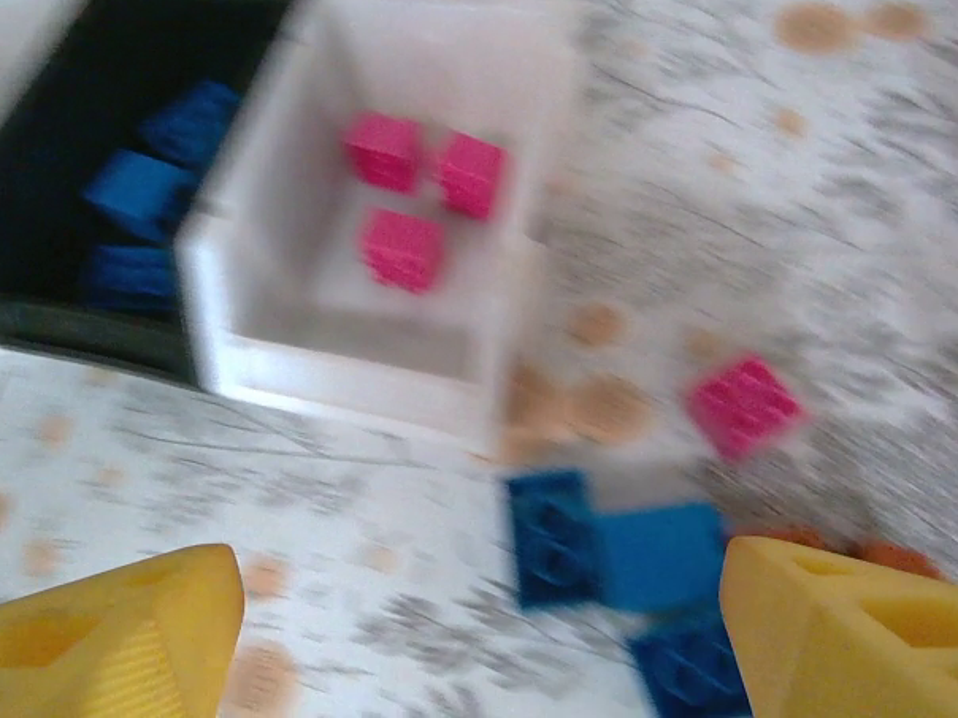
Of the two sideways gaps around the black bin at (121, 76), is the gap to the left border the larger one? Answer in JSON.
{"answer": "no"}
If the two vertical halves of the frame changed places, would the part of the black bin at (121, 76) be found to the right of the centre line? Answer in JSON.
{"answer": "yes"}
